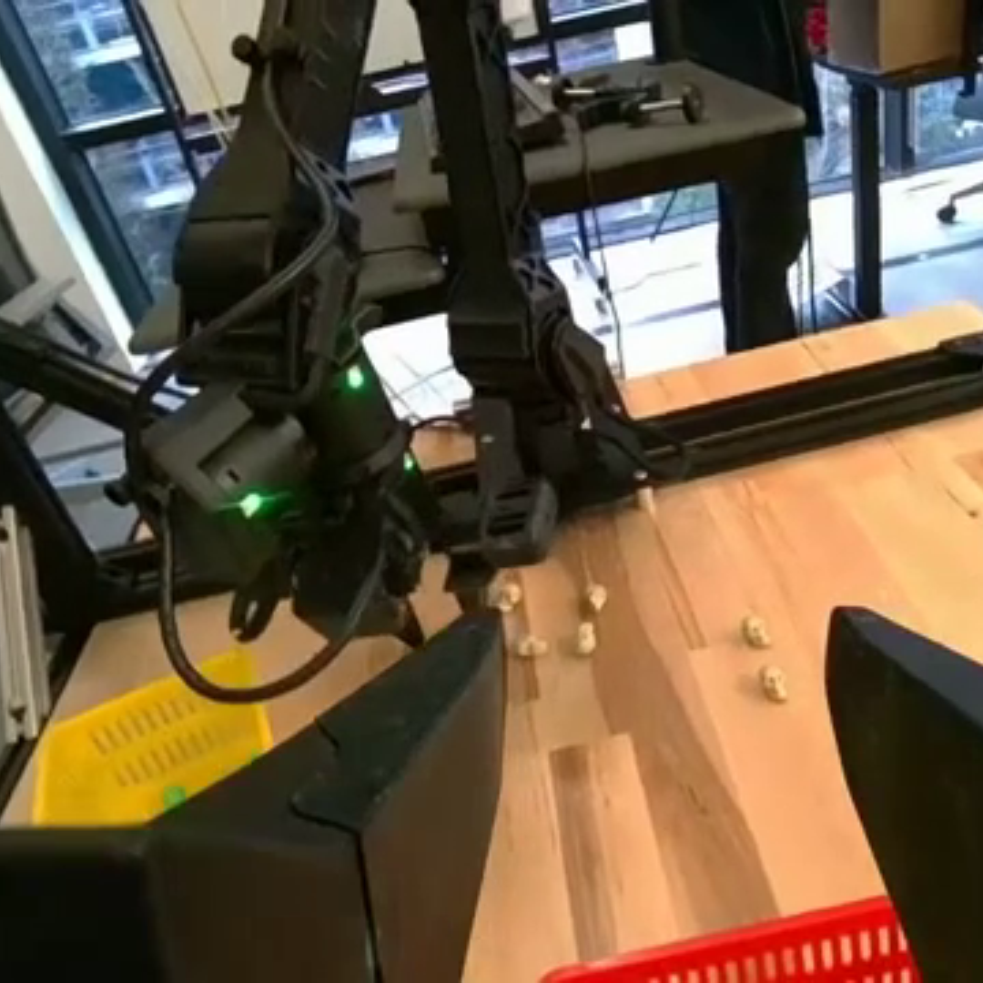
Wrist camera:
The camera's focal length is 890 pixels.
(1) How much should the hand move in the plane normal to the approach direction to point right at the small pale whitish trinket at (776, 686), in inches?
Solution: right: 3.4, down: 8.2
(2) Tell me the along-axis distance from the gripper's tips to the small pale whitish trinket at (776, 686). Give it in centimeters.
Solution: 31.0
